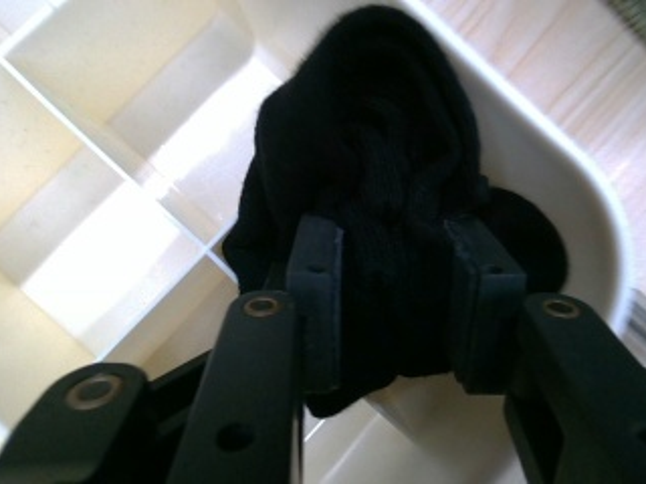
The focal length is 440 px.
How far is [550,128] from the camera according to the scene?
0.238 feet

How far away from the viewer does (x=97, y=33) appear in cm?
11.7

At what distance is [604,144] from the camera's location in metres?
0.151

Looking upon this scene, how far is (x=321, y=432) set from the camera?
0.146 meters

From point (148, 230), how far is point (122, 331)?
3.4cm

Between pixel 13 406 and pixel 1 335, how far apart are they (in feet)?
0.082

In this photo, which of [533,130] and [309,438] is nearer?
[533,130]

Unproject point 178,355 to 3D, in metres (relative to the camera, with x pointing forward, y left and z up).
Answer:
(0.148, 0.047, -0.037)

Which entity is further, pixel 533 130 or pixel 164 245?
pixel 164 245

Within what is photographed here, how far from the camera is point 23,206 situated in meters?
0.148

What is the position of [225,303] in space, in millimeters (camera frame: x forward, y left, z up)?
(148, 32, -20)

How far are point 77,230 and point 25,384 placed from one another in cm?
5.1

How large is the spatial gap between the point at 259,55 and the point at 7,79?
7.2cm

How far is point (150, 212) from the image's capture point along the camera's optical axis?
0.148 m

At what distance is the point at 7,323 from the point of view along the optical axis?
0.129 m

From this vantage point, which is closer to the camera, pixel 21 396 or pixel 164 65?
pixel 21 396

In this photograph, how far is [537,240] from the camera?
3.03 inches

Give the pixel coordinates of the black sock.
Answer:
[374,122]
